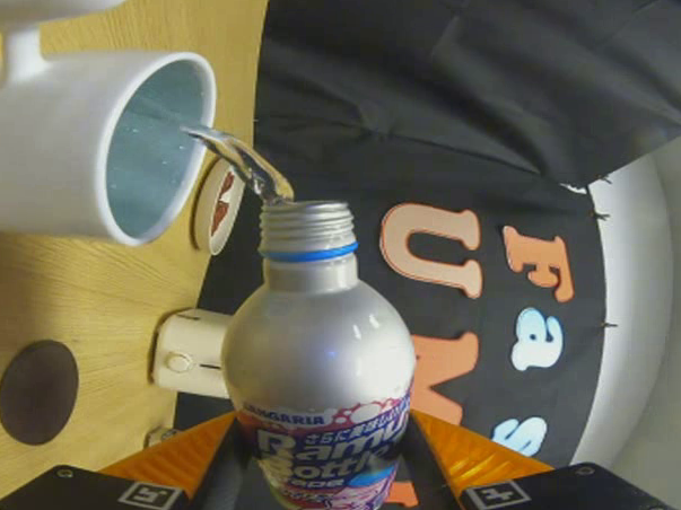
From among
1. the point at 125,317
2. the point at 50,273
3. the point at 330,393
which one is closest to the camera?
the point at 330,393

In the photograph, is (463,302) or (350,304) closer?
(350,304)

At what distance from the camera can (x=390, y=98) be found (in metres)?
0.76

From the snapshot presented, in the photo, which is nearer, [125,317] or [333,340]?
[333,340]

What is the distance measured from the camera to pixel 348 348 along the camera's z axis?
0.10 meters

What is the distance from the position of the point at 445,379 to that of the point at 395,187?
1.673ft

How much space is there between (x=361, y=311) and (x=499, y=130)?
89.5cm

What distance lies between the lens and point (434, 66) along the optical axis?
656 mm

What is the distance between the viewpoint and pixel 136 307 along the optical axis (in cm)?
33.0

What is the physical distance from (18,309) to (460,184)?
2.976ft

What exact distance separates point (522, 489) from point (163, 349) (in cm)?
43.5

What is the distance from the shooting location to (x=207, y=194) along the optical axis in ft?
1.54

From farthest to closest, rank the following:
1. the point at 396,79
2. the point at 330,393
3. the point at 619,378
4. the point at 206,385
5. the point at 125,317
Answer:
the point at 619,378 > the point at 396,79 > the point at 206,385 > the point at 125,317 > the point at 330,393

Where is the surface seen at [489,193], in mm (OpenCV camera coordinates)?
(384, -187, 892)

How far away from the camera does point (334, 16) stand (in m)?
0.56

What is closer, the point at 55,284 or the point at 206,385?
the point at 55,284

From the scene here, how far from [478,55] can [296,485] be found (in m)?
0.81

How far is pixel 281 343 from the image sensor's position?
0.10 metres

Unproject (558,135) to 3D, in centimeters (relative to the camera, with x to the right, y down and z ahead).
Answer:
(55.9, -36.1, 78.5)

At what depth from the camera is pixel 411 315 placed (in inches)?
30.70

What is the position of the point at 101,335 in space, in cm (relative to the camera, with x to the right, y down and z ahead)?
(-19.8, 7.3, 25.4)

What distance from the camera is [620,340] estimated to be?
3.634 ft

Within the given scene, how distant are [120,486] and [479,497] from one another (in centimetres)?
9.2
